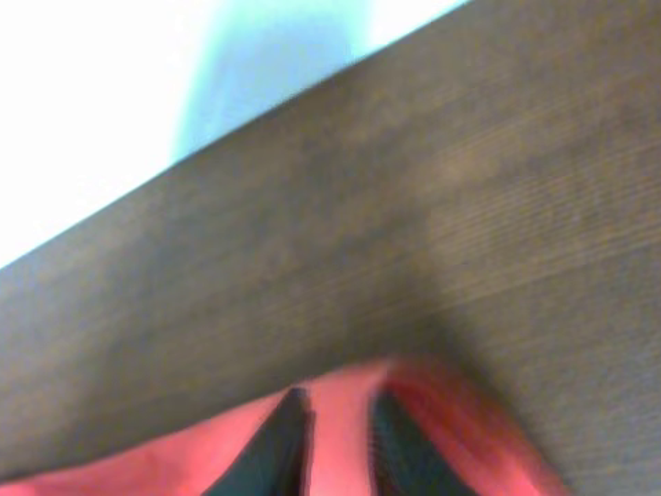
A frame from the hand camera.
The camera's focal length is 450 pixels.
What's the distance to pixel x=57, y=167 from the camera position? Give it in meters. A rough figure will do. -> 0.28 metres.
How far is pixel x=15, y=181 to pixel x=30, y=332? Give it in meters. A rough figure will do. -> 0.12 metres.
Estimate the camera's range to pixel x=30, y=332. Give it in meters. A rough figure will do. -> 0.34 metres.
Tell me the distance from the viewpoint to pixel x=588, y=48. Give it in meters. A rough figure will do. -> 0.19 metres.
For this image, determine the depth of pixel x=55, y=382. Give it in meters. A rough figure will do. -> 0.32 metres.
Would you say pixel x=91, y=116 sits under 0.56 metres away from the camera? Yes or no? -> Yes.
